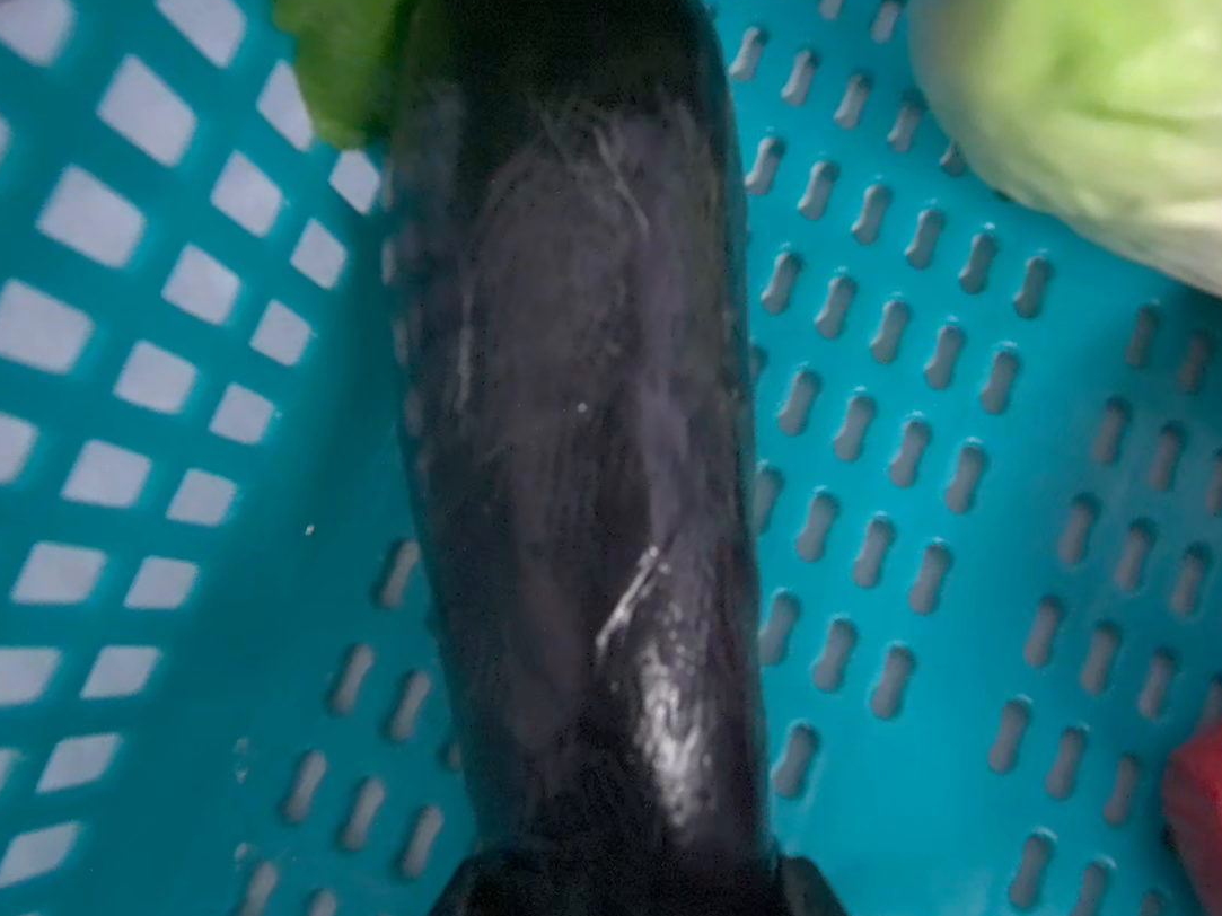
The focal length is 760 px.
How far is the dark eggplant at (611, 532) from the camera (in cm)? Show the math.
Actual span ≈ 3.3 cm
Edges: (421, 542), (749, 525)
Span in the image = √((749 - 421)² + (542 - 525)²) = 328 px
Distance = focal length × actual span / span in the image = 760 × 3.3 / 328 = 7.6 cm
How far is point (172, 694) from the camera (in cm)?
9.9
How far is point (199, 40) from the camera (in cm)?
7.1
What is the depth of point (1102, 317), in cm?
11.6
